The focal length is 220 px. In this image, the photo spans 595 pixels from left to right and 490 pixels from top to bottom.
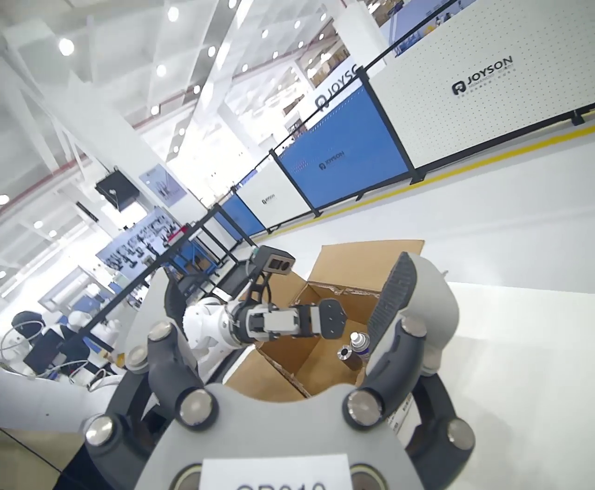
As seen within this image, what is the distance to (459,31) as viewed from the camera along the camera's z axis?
139.6cm

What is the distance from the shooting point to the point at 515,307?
379 mm

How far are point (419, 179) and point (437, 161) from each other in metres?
0.225

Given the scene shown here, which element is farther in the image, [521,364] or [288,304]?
[288,304]

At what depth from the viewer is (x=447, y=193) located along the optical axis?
176.6 cm

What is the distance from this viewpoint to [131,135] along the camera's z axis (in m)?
3.544

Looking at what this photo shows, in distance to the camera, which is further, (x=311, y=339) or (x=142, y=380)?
(x=311, y=339)

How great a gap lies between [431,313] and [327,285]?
0.504m

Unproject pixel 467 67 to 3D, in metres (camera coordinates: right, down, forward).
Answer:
(1.332, -1.307, 1.517)

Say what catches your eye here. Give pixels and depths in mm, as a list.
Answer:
- small silver-capped bottle (357, 341): 442 mm

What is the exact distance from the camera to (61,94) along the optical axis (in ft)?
10.137

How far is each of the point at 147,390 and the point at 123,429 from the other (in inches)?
0.63

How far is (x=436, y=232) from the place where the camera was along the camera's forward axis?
1519 mm

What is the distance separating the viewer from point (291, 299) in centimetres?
62.0

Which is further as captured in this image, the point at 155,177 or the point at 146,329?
the point at 155,177

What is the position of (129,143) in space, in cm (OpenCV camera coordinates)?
(-258.3, -160.0, 352.9)

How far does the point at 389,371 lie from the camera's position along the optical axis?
66mm

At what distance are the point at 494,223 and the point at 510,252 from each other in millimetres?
260
